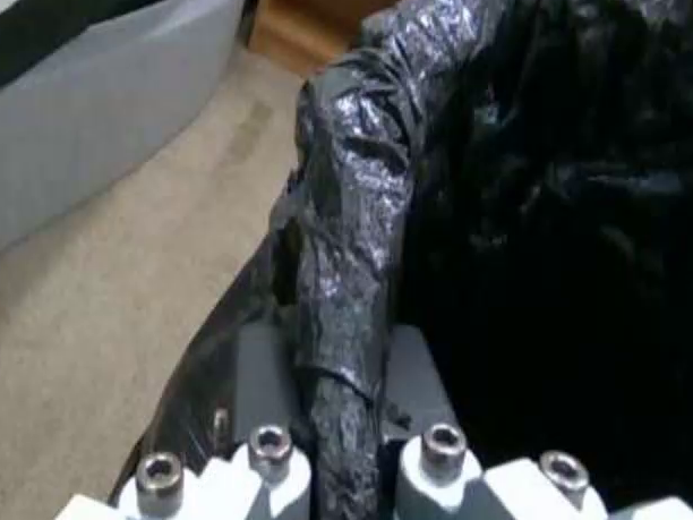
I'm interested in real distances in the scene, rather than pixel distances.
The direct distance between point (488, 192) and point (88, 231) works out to 27 inches.
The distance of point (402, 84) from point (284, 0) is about 57 inches.
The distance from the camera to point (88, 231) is 29 inches.
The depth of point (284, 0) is 59 inches.
